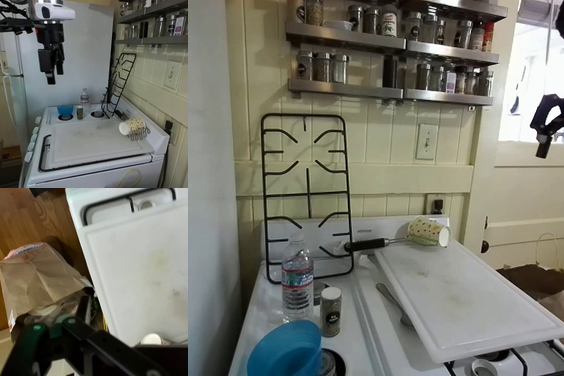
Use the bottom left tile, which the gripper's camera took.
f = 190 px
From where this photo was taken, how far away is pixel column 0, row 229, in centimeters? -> 141.2 cm
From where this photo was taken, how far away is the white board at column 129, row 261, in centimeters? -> 46.5 cm
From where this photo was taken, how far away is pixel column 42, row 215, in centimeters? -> 138.5 cm
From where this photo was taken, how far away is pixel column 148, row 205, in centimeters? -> 48.5 cm
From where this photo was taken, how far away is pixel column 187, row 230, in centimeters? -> 45.4 cm
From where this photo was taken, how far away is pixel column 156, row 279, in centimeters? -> 48.4 cm
